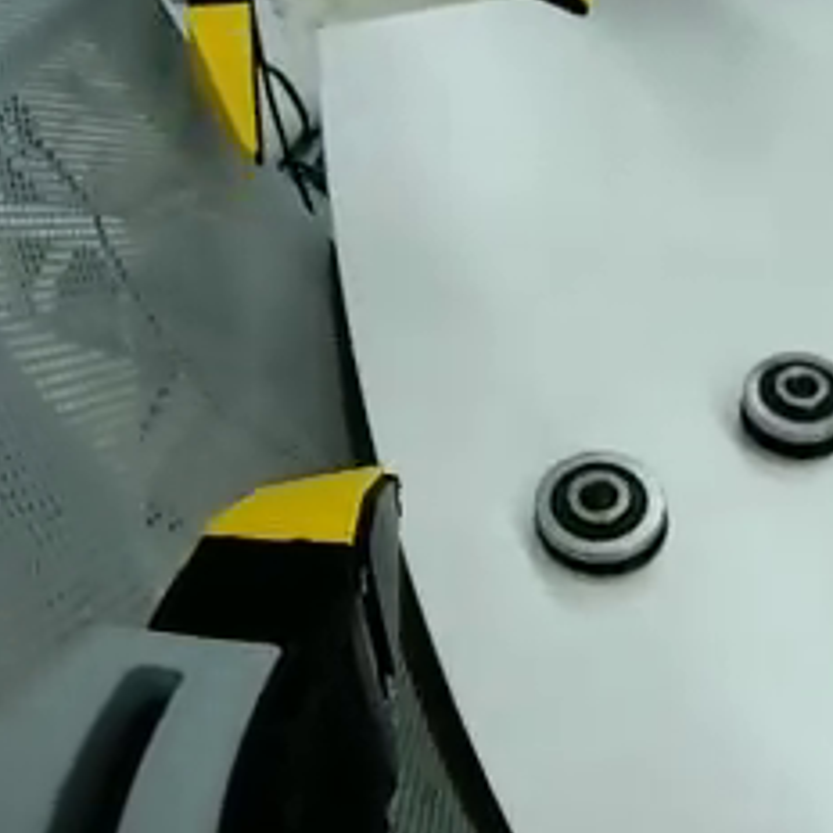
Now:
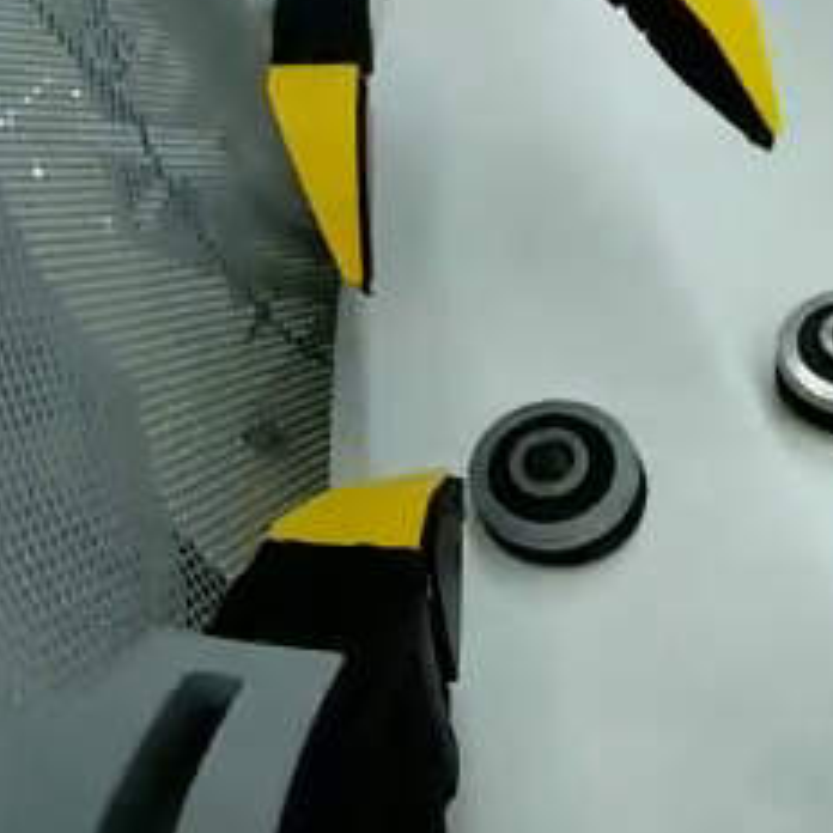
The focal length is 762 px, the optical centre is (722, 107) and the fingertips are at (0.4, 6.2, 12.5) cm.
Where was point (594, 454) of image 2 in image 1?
[631, 489]
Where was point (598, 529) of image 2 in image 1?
[637, 545]
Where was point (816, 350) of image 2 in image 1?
[773, 396]
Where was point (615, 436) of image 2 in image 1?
[642, 474]
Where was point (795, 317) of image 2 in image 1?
[754, 373]
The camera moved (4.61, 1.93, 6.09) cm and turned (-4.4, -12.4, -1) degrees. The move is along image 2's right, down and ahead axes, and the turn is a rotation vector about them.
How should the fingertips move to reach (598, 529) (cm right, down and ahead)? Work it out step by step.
Same point in image 1: (637, 545)
Lens distortion: large, but it has little effect on this depth
Corrected for the turn = (637, 545) rotated by (4.4, 12.4, 1) degrees = (796, 470)
Disparity in x = 796 - 598 = 198 px
Pixels from centre = 796 - 722 = 74 px
Depth = (focal length × move right - pixels from centre × move ahead) / disparity = (762 × 4.61 - 74 × 6.09) / 198 = (3512.82 - 450.66) / 198 = 3062.16 / 198 = 15.5 cm
Right of the camera ≈ -2.8 cm
Down from the camera ≈ 9.7 cm
From the fingertips = (right, down, depth) - fingertips = (-2.8, 9.7, 15.5) - (0.4, 6.2, 12.5) = (-3.2, 3.5, 3.0) cm
Would closing now pinch that exact spot? no
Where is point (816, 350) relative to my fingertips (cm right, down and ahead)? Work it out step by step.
Same point in image 1: (773, 396)
Lens distortion: small
Corrected for the turn = (773, 396) rotated by (4.4, 12.4, 1) degrees = (936, 342)
Disparity in x = 936 - 816 = 120 px
Pixels from centre = 936 - 722 = 214 px
Depth = (focal length × move right - pixels from centre × move ahead) / disparity = (762 × 4.61 - 214 × 6.09) / 120 = (3512.82 - 1303.26) / 120 = 2209.56 / 120 = 18.4 cm
Right of the camera ≈ 2.4 cm
Down from the camera ≈ 6.1 cm
From the fingertips = (right, down, depth) - fingertips = (2.4, 6.1, 18.4) - (0.4, 6.2, 12.5) = (2.0, -0.1, 5.9) cm
Would closing now pinch that exact spot? no
